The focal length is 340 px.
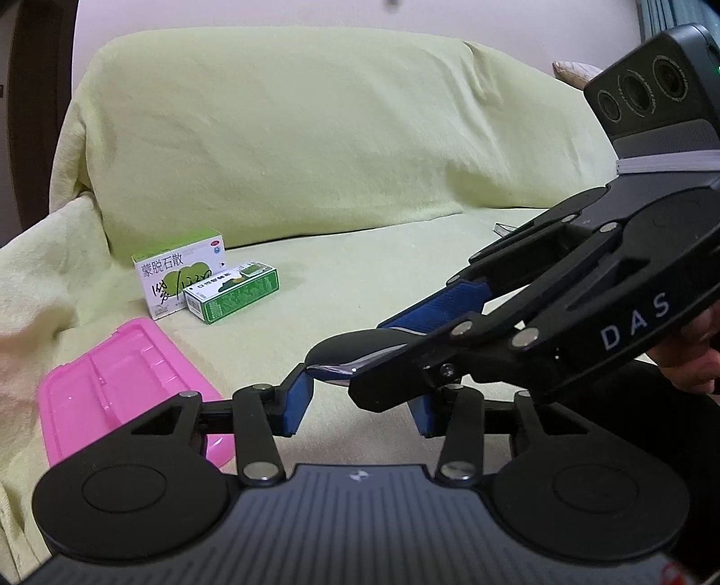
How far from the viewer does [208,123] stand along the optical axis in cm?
47.4

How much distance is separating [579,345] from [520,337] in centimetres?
1.5

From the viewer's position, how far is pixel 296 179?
1.862 ft

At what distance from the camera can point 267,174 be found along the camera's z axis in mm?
544

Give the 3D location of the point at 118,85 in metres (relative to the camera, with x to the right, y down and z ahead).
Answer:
(-0.426, -0.362, 0.384)

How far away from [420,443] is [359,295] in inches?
8.81

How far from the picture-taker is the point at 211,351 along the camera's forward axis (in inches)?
12.31

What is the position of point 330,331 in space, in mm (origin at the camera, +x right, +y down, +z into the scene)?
(-34, 40, 350)

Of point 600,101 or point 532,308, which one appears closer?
point 532,308

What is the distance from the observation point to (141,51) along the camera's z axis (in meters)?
0.383

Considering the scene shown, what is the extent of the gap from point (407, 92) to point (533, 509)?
0.736 meters

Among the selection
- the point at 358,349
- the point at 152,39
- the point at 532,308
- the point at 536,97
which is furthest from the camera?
the point at 536,97

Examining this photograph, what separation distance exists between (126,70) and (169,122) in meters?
0.152

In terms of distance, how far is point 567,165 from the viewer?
862 mm

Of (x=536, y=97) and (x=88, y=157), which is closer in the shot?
(x=88, y=157)

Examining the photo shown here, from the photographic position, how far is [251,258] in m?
0.537

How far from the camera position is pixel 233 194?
53.5 centimetres

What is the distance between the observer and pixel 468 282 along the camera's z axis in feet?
0.472

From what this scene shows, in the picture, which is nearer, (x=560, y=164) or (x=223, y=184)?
(x=223, y=184)

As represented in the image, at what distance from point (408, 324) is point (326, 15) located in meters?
0.902

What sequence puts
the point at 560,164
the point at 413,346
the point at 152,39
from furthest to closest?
1. the point at 560,164
2. the point at 152,39
3. the point at 413,346

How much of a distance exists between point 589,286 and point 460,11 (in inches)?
48.63

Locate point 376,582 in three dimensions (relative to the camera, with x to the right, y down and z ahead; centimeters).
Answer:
(0.2, 3.9, 3.3)
